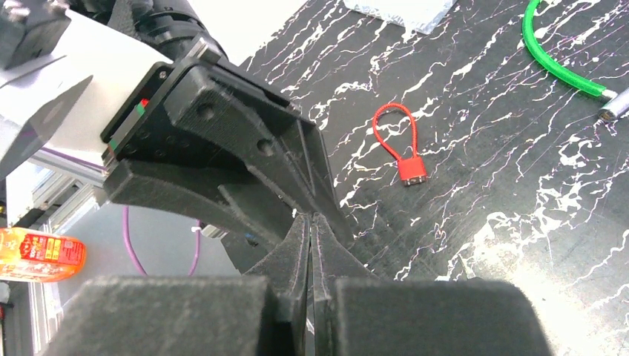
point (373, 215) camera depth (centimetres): 46
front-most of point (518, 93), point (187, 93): point (187, 93)
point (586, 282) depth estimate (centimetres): 34
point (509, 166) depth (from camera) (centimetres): 41
